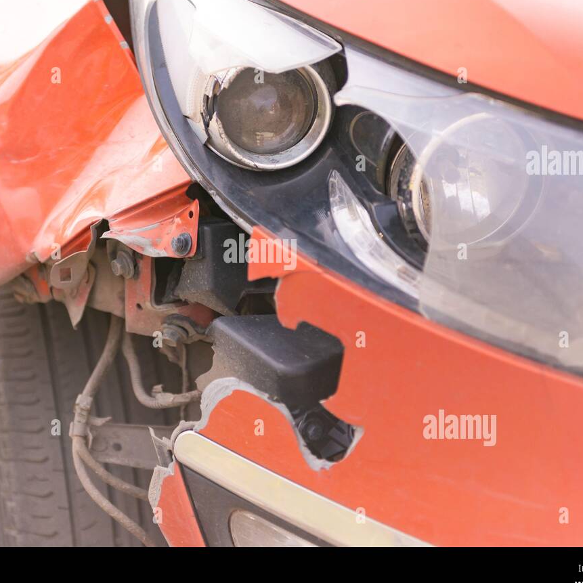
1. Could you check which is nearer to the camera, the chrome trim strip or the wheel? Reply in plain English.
Measured from the camera, the closer of the chrome trim strip and the wheel is the chrome trim strip.
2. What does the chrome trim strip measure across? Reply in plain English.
The breadth of the chrome trim strip is about 0.9 inches.
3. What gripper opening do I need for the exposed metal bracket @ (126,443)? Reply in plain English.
In reality, the exposed metal bracket @ (126,443) is 1.3 inches wide.
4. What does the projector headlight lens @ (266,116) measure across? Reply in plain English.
The projector headlight lens @ (266,116) is roughly 3.0 inches across.
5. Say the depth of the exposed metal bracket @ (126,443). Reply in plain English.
The exposed metal bracket @ (126,443) appears at a camera distance of 40.8 inches.
